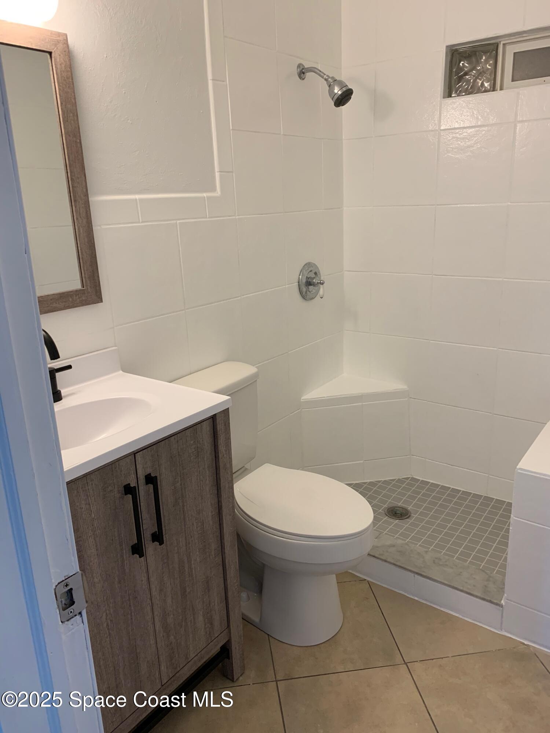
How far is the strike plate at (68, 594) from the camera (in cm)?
70.6
